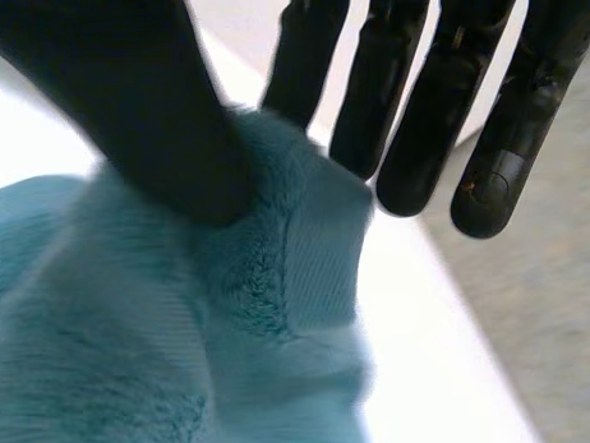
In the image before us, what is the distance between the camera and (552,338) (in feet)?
1.966

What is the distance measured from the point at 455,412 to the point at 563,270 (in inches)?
11.90

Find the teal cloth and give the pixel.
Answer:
(176, 373)

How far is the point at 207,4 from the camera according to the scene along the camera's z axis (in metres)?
0.579

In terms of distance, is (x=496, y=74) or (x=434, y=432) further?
(x=496, y=74)

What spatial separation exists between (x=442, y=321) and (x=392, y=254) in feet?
0.311

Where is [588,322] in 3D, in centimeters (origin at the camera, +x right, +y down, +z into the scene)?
(35.1, 12.1, 57.9)

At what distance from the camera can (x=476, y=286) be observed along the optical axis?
0.700 metres

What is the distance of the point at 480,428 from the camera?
0.451m

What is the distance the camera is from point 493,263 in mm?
697

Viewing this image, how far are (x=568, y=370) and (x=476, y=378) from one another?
13.2cm

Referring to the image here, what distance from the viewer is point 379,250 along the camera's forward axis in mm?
555

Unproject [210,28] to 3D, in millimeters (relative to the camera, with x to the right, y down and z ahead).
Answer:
(-99, -226, 599)

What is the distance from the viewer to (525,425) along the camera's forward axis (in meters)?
0.554

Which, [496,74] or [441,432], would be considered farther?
[496,74]

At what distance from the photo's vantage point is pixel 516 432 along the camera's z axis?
1.702ft

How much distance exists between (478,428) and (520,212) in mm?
361
